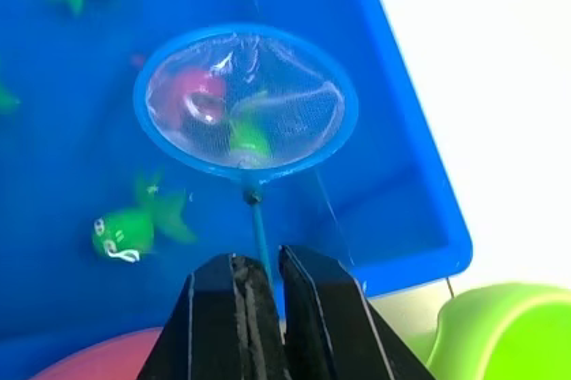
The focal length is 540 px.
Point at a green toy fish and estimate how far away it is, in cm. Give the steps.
Location: (123, 236)
Edges: (93, 236), (184, 203)
Size in the image = √((184 − 93)² + (236 − 203)²) = 97 px
Physical size ≈ 3.8 cm
Distance = focal length × physical size / size in the image = 540 × 3.8 / 97 = 21.2 cm
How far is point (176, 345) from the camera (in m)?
0.067
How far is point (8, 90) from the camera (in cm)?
20.4
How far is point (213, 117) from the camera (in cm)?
18.0
